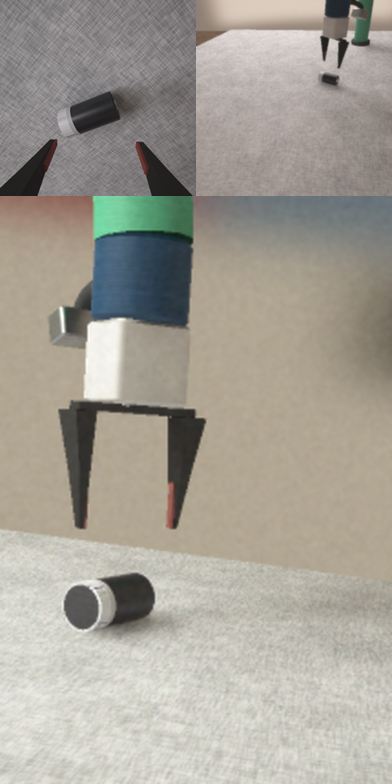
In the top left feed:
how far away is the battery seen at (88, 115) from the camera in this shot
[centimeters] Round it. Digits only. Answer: 17
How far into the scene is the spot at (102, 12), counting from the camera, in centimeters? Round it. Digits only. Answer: 17
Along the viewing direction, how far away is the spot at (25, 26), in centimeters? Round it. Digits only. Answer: 17
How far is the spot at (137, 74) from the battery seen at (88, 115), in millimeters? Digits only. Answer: 70
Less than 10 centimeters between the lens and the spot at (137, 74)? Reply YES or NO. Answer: NO
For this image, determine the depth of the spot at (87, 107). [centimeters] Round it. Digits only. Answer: 18
